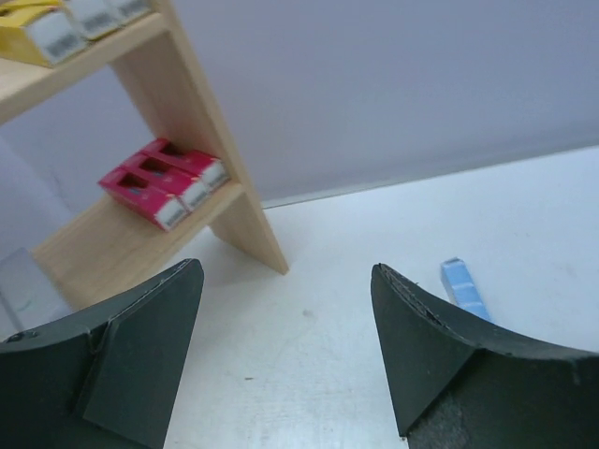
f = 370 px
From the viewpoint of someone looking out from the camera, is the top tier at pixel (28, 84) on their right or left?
Left
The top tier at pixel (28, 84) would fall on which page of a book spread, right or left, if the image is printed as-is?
Left
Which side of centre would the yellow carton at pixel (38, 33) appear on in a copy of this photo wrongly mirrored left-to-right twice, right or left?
Left
